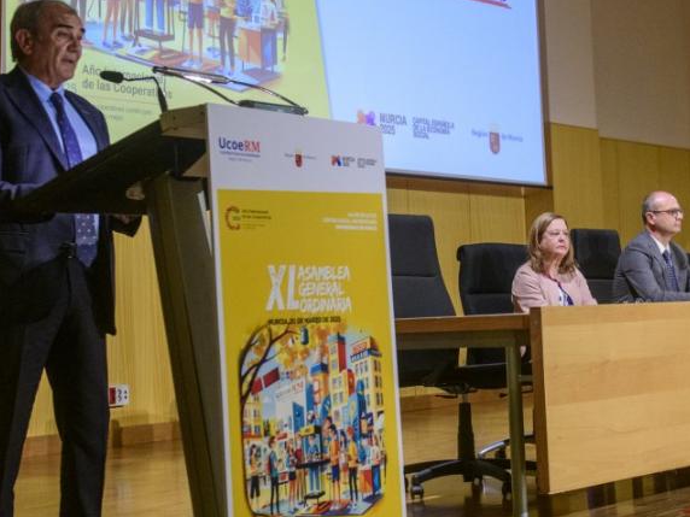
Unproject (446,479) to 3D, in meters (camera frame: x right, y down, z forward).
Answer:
(0.42, 0.89, 5.23)

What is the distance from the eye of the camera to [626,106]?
11357mm

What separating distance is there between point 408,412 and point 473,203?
1596 mm

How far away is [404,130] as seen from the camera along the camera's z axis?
7861mm

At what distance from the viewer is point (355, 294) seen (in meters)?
2.52

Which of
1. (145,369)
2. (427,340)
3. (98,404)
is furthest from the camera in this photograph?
(145,369)

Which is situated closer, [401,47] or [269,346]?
[269,346]

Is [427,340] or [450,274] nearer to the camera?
[427,340]

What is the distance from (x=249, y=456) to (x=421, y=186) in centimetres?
648

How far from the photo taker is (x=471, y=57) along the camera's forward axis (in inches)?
331

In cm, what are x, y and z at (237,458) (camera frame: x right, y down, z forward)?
(-18, 34, 224)

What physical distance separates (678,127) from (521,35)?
150 inches

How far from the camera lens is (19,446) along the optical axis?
2.73 meters

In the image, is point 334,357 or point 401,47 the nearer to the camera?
point 334,357

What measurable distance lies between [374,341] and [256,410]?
1.20 ft

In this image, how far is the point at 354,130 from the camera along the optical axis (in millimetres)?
2568

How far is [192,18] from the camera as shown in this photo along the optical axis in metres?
6.63

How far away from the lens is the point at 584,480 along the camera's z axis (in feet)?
11.4

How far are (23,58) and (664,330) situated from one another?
2052 mm

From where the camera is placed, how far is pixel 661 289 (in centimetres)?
501

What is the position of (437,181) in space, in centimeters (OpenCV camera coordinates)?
(63, -53, 876)

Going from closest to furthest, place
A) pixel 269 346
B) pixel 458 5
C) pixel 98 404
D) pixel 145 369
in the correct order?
1. pixel 269 346
2. pixel 98 404
3. pixel 145 369
4. pixel 458 5

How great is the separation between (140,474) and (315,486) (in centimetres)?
333
